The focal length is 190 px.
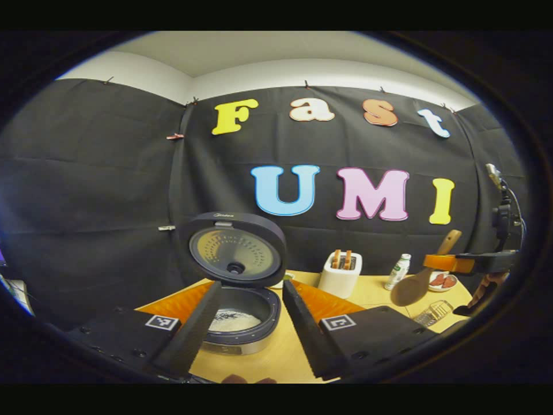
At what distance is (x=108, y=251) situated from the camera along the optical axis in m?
0.645

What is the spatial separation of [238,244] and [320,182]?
2.017 ft

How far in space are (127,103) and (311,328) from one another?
1.272 m

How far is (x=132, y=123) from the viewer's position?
0.703m

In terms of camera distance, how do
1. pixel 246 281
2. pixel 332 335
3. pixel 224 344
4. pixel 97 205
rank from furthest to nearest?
pixel 97 205 → pixel 246 281 → pixel 224 344 → pixel 332 335

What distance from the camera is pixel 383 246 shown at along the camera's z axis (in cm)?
80.1

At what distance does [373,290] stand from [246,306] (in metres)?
0.511

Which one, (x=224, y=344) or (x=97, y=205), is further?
(x=97, y=205)

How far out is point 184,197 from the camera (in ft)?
3.427

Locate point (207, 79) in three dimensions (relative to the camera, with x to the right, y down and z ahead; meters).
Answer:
(-0.510, -1.184, 1.065)

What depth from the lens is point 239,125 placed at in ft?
3.044

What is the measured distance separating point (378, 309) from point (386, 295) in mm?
674

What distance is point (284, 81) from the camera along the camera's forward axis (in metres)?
0.902

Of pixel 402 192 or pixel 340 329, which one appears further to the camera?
pixel 402 192

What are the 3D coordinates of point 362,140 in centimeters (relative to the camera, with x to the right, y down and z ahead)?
(44.2, -37.8, 79.7)

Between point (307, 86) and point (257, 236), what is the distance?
991mm

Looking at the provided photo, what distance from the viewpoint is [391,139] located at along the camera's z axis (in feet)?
2.433

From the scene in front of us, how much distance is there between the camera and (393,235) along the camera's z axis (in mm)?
781

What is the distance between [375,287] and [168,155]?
1.400 m

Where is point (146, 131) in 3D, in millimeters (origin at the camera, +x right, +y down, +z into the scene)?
(-757, -528, 804)

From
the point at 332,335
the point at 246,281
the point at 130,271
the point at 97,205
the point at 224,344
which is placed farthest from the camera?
the point at 130,271

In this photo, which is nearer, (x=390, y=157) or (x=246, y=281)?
(x=246, y=281)

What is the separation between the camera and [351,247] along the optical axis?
858 mm
